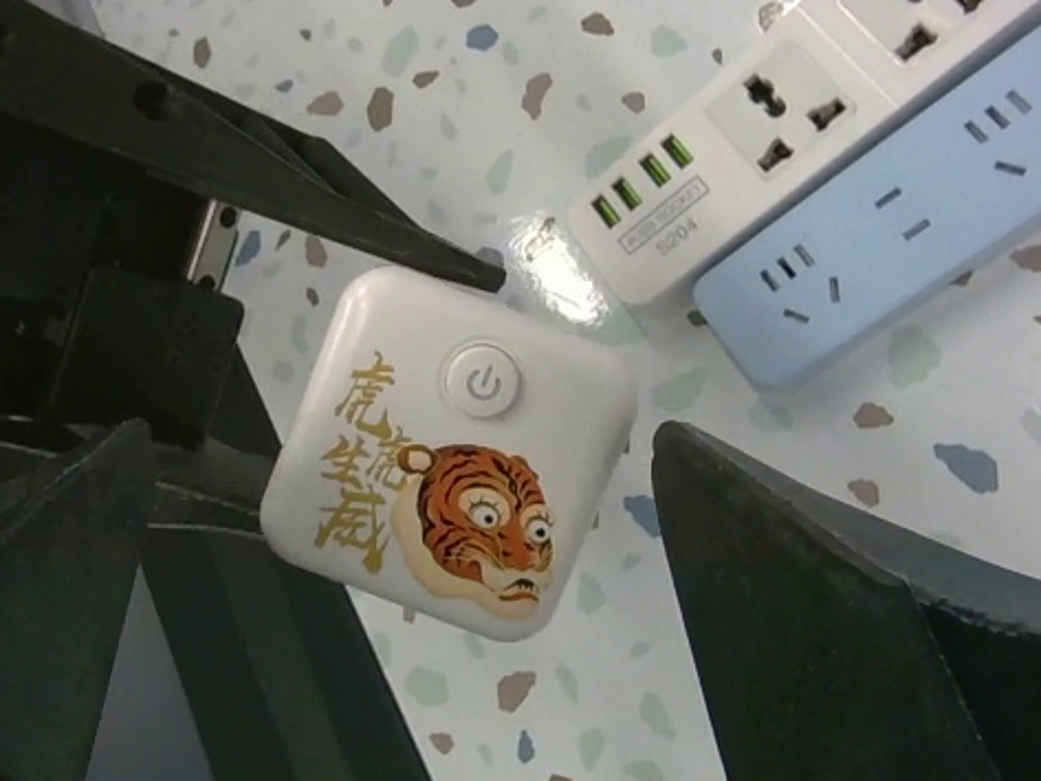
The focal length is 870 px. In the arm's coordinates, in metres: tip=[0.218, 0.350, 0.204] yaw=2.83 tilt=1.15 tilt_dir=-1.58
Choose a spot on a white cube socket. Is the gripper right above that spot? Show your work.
White cube socket: at (447, 458)
Spot straight below the gripper: (401, 442)
Offset right in the picture ≈ 0.006 m
Offset up in the picture ≈ -0.002 m
Picture right, in the arm's axes = (cos(yaw), sin(yaw)) = (cos(2.83), sin(2.83)) = (-0.952, 0.307)
Picture up, in the arm's axes = (-sin(yaw), cos(yaw)) = (-0.307, -0.952)
Move = offset right · picture right + offset up · picture up = 0.006 · (-0.952, 0.307) + (-0.002) · (-0.307, -0.952) = (-0.005, 0.004) m
Goal = tip + move = (0.218, 0.350) + (-0.005, 0.004) = (0.213, 0.354) m
Distance to move = √((-0.005)² + 0.004²) = 0.006 m
Lined up (within 0.02 m)? 0.006 < 0.02, so yes
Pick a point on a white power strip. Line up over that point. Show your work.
White power strip: at (811, 86)
Spot straight below the gripper: (401, 442)
Offset right in the picture ≈ 0.049 m
Offset up in the picture ≈ 0.118 m
Picture right, in the arm's axes = (cos(yaw), sin(yaw)) = (cos(2.83), sin(2.83)) = (-0.952, 0.307)
Picture up, in the arm's axes = (-sin(yaw), cos(yaw)) = (-0.307, -0.952)
Move = offset right · picture right + offset up · picture up = 0.049 · (-0.952, 0.307) + 0.118 · (-0.307, -0.952) = (-0.083, -0.097) m
Goal = tip + move = (0.218, 0.350) + (-0.083, -0.097) = (0.135, 0.253) m
Distance to move = √((-0.083)² + (-0.097)²) = 0.128 m
Lined up to begin with (within 0.02 m)? 0.128 ≥ 0.02, so no
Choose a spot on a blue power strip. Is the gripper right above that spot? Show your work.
Blue power strip: at (921, 236)
Spot straight below the gripper: (401, 442)
Offset right in the picture ≈ 0.074 m
Offset up in the picture ≈ 0.066 m
Picture right, in the arm's axes = (cos(yaw), sin(yaw)) = (cos(2.83), sin(2.83)) = (-0.952, 0.307)
Picture up, in the arm's axes = (-sin(yaw), cos(yaw)) = (-0.307, -0.952)
Move = offset right · picture right + offset up · picture up = 0.074 · (-0.952, 0.307) + 0.066 · (-0.307, -0.952) = (-0.091, -0.040) m
Goal = tip + move = (0.218, 0.350) + (-0.091, -0.040) = (0.127, 0.310) m
Distance to move = √((-0.091)² + (-0.040)²) = 0.099 m
Lined up (within 0.02 m)? 0.099 ≥ 0.02, so no
